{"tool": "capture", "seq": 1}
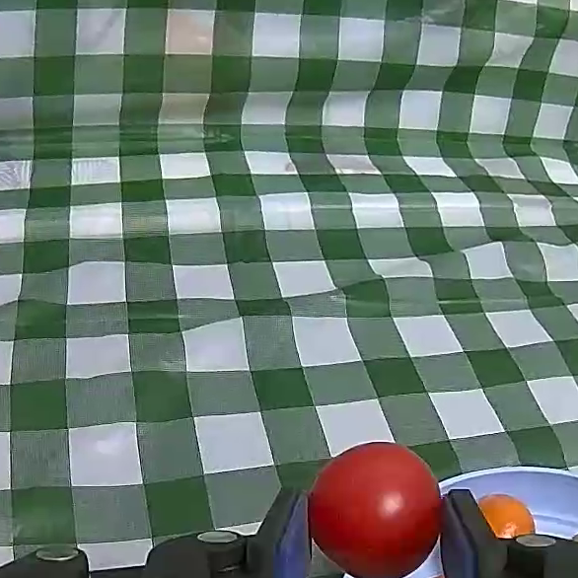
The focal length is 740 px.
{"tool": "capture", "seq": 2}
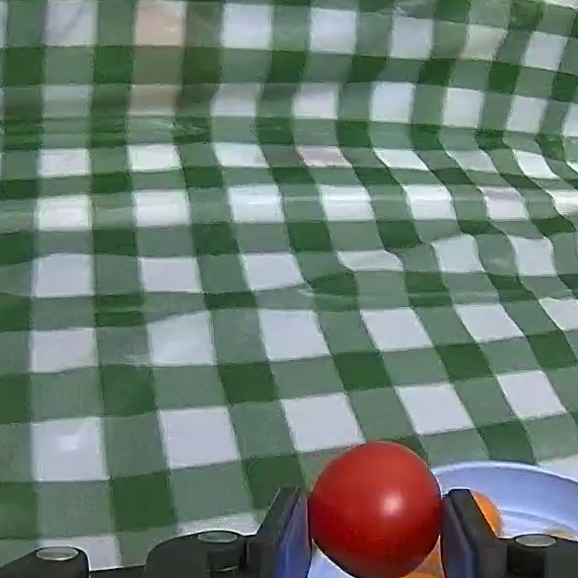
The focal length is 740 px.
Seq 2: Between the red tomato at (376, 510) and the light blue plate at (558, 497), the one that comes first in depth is the red tomato.
